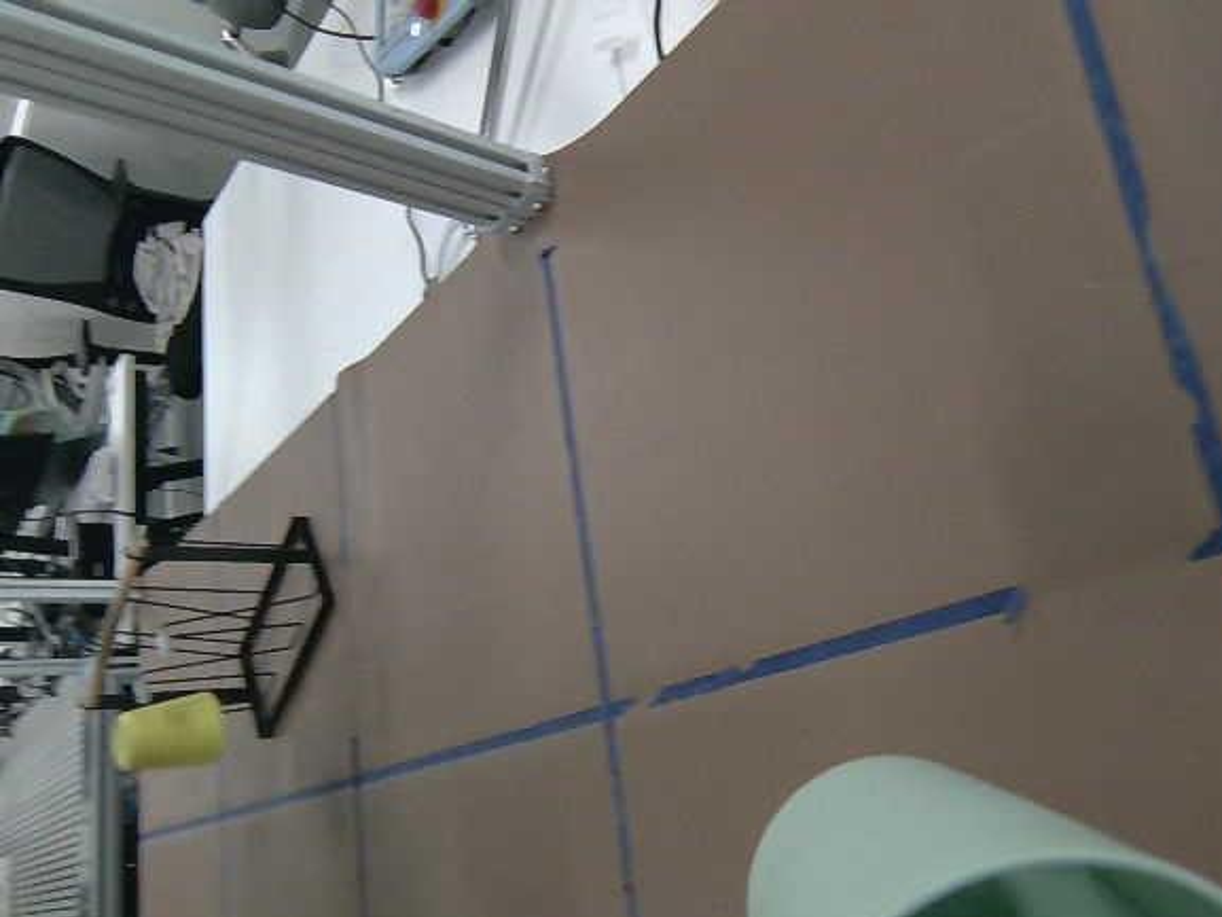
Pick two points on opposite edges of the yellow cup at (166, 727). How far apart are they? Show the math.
Real span: about 6.5 cm
Edges: (165, 702), (170, 768)
Span in the image = sqrt((170 - 165)^2 + (768 - 702)^2) = 66 px
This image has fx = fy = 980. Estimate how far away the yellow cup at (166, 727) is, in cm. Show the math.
Depth = focal length * real span / span in the image = 980 * 6.5 / 66 = 96.5 cm
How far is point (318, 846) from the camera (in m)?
0.974
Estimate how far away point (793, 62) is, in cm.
55.1
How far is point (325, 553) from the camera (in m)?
1.012
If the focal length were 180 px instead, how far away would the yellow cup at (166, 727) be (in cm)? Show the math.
Depth = focal length * real span / span in the image = 180 * 6.5 / 66 = 17.7 cm
